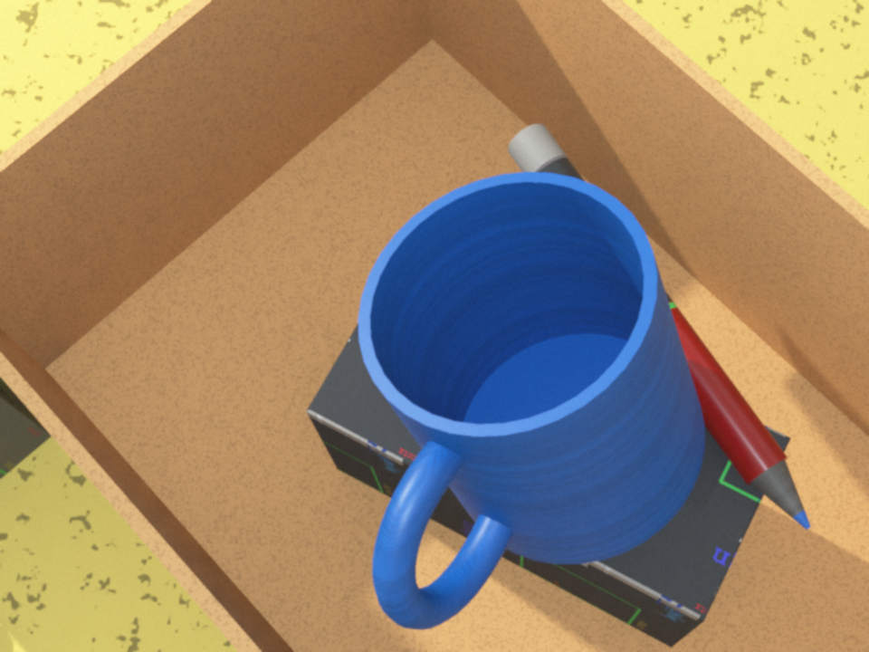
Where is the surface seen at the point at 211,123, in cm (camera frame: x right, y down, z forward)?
(-7.4, -6.7, 44.4)

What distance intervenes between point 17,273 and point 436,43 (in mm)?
187

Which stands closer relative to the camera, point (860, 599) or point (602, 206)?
point (602, 206)

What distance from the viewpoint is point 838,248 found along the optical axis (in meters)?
0.381

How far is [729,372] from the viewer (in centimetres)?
47.0

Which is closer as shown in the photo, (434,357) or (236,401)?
(434,357)

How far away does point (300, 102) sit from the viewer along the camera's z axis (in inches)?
18.86

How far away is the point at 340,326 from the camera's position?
483mm

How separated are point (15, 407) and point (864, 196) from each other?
310mm

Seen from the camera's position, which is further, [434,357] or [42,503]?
[42,503]

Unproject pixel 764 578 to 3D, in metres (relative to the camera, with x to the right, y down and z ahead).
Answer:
(0.110, 0.084, 0.447)

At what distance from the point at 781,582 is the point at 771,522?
20 millimetres

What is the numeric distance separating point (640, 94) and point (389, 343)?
0.436 feet

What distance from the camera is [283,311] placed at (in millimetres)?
486

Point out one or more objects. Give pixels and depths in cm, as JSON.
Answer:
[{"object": "mug", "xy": [518, 345], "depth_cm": 38.5}]

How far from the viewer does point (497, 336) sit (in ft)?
1.239

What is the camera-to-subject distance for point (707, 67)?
1.681 ft

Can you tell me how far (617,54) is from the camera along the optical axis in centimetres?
40.4
